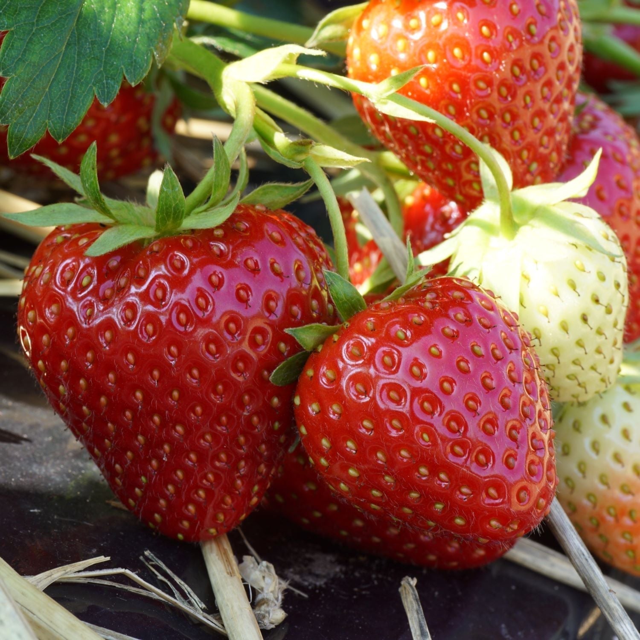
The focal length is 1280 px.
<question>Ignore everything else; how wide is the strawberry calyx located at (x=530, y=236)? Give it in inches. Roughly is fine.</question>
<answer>Approximately 1 in.</answer>
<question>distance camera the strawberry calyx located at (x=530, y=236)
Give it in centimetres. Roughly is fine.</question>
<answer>16 cm, roughly.</answer>
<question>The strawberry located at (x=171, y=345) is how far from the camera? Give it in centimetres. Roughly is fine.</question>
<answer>About 15 cm.</answer>
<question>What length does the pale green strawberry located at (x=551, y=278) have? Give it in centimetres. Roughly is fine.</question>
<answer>close to 3 cm</answer>
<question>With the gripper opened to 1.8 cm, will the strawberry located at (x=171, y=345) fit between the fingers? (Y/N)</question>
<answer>N</answer>
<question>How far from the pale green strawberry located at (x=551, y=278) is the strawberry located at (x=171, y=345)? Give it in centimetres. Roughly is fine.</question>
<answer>Roughly 5 cm.</answer>
